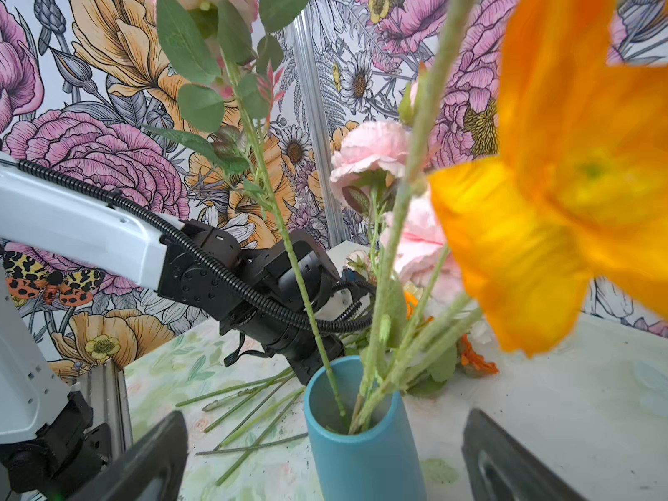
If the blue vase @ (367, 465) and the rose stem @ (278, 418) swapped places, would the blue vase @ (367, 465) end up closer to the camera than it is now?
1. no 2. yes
1
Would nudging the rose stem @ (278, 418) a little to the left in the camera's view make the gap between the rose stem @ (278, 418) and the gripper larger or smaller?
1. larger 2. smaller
1
